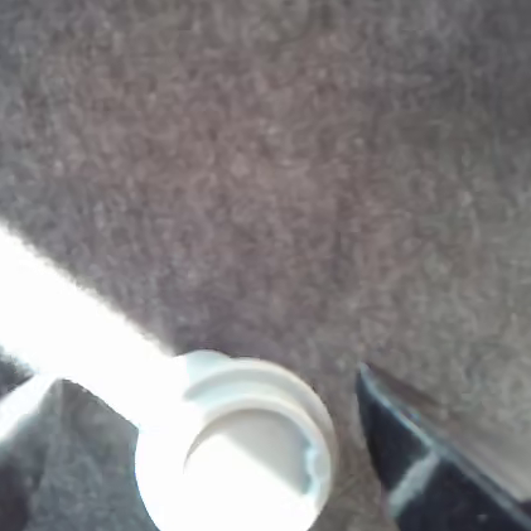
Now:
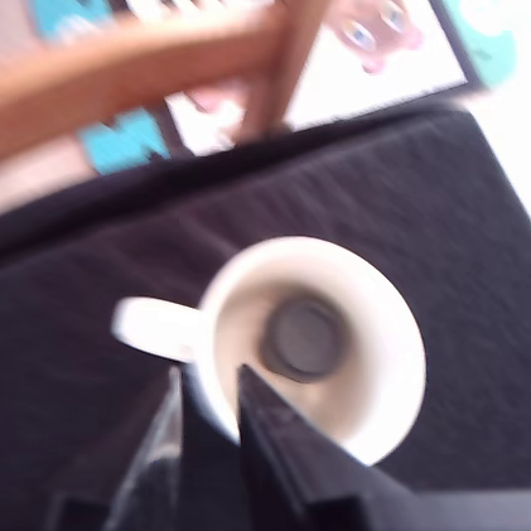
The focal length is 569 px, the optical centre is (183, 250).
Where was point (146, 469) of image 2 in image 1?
on the gripper
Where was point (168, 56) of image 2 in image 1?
out of view
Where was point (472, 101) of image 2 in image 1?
out of view
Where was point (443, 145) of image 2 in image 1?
out of view
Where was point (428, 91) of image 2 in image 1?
out of view
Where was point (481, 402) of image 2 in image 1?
out of view
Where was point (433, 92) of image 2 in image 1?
out of view
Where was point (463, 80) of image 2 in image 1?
out of view
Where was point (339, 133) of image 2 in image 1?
out of view
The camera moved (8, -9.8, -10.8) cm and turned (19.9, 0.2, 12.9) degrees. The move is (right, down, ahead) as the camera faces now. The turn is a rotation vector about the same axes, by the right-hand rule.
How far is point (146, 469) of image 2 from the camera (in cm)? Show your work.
In image 1: it moves with the camera, so can't triangulate
Depth ≈ 9.1 cm
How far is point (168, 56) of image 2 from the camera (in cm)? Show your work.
In image 1: out of view, so can't triangulate
Depth ≈ 32.9 cm
